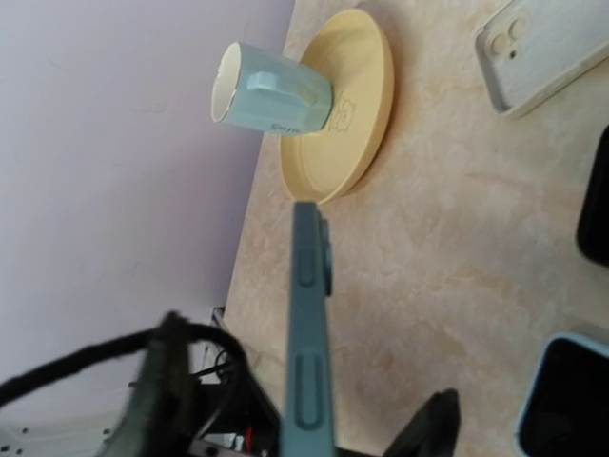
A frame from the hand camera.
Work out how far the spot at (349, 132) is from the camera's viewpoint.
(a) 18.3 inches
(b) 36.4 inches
(a) 18.3 inches

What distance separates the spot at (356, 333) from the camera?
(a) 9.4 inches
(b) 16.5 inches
(b) 16.5 inches

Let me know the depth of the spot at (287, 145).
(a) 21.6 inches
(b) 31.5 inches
(a) 21.6 inches

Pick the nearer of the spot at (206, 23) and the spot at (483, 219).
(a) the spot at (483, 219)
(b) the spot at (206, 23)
(a) the spot at (483, 219)

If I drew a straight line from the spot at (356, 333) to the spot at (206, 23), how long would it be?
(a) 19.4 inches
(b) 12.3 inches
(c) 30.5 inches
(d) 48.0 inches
(a) 19.4 inches

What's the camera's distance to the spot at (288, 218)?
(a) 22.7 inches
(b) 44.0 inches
(a) 22.7 inches

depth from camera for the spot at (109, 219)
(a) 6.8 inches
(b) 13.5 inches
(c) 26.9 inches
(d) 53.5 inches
(c) 26.9 inches

